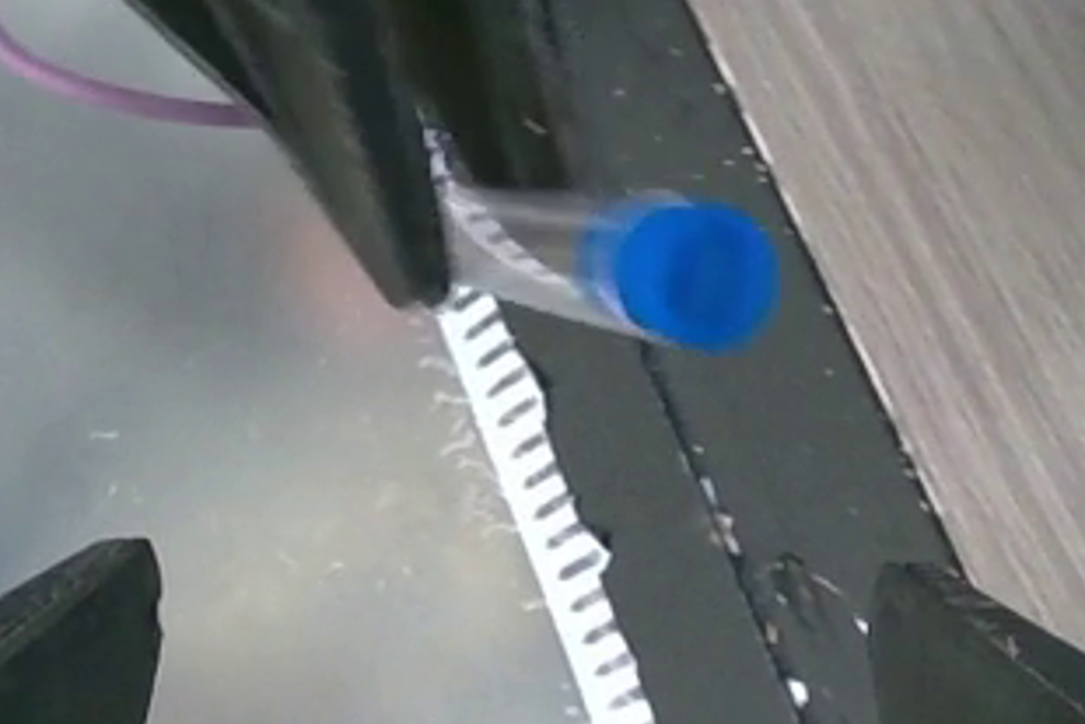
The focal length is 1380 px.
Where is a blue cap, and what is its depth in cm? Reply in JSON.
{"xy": [687, 271], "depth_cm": 11.8}
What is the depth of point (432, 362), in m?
0.48
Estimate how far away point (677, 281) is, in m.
0.12
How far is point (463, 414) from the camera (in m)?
0.47
